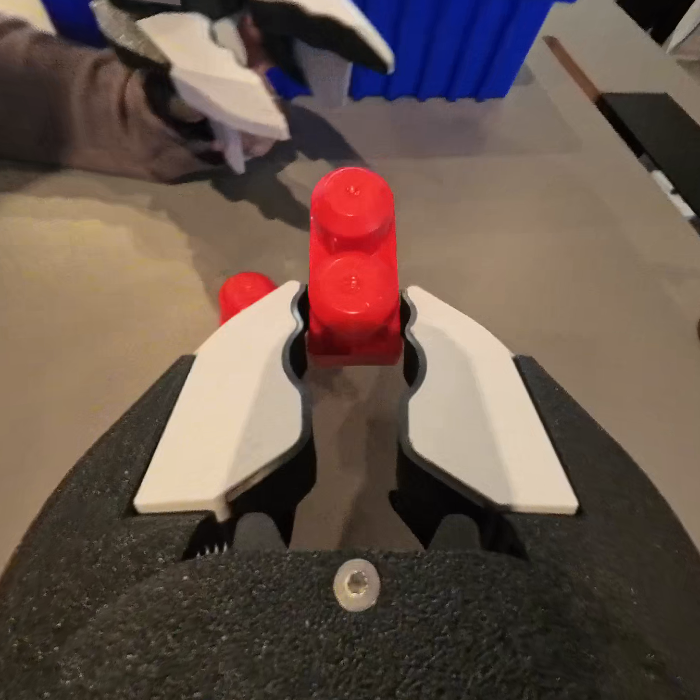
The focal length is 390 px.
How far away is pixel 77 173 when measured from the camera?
0.869ft

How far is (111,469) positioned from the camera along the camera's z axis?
2.75 inches

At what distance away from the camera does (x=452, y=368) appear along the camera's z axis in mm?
89

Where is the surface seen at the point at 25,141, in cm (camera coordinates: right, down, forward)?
(-21.3, -13.9, 24.9)

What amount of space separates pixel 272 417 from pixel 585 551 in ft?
0.18

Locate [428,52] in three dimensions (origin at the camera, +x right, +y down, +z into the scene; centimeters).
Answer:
(6.9, -26.0, 31.3)

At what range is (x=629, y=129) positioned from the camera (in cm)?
37.5

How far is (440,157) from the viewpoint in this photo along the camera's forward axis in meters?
0.32

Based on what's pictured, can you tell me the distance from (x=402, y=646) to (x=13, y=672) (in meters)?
0.04

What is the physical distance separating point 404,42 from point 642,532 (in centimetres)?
37.1

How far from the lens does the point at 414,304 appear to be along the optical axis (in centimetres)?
11.2

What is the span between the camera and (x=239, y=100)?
149 mm

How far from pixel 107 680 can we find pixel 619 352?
11.75 inches

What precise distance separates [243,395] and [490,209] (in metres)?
0.28

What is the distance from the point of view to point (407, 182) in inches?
11.89

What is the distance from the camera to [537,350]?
250 millimetres

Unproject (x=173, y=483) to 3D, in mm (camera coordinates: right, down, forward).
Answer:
(-29, 22, 67)

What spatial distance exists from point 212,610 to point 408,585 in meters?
0.02
